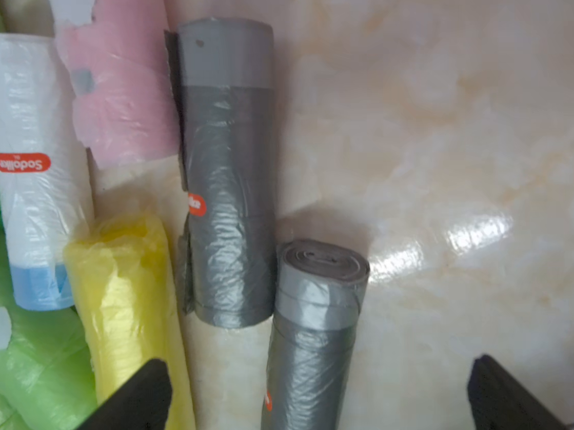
After the grey roll at (322, 280) and the yellow roll at (120, 278) trade places, the yellow roll at (120, 278) ends up on which side of where it started in the image, right or left?
Answer: right
If I poke the left side of the grey roll at (322, 280), as seen in the image, does it move closer to the yellow roll at (120, 278)?
Answer: no
